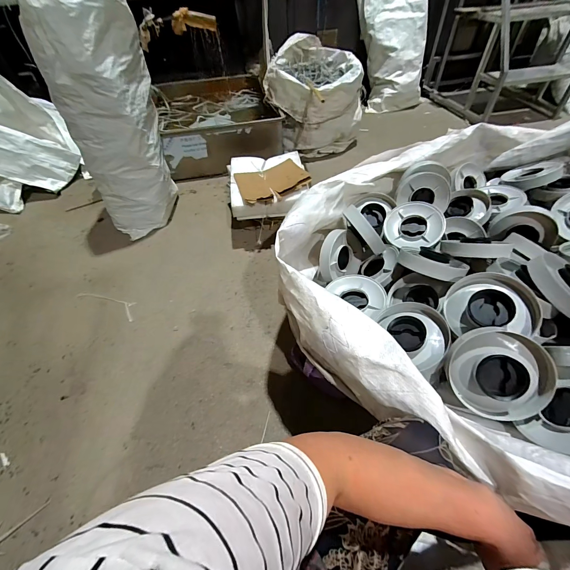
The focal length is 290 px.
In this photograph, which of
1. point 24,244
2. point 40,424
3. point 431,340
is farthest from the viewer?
point 24,244

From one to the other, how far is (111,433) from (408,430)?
0.835 metres

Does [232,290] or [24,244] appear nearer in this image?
[232,290]

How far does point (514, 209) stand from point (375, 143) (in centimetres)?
143.9

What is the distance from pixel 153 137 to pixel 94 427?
1127 millimetres

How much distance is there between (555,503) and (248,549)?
43.6cm

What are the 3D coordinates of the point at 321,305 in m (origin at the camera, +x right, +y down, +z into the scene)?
(0.069, 0.039, 0.538)

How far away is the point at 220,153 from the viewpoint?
1701mm

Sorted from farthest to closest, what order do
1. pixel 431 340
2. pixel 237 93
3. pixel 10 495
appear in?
pixel 237 93 > pixel 10 495 > pixel 431 340

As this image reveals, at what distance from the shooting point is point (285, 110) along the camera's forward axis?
5.513 feet

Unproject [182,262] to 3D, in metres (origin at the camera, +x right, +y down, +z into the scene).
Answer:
(-0.463, -0.100, 1.299)

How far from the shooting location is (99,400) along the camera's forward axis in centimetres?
90.2

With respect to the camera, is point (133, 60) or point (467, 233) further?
point (133, 60)

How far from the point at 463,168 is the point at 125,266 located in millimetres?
1398

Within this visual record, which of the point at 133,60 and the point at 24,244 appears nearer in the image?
the point at 133,60

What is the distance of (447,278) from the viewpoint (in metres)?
0.651

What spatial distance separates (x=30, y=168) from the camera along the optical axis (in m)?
1.556

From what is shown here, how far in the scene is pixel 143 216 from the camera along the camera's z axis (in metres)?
1.353

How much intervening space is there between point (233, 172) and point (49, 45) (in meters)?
0.678

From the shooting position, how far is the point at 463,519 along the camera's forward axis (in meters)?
0.307

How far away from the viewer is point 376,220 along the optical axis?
2.966 feet

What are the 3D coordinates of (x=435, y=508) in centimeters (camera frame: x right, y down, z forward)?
(16.1, 23.9, 30.7)

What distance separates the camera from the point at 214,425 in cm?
82.7
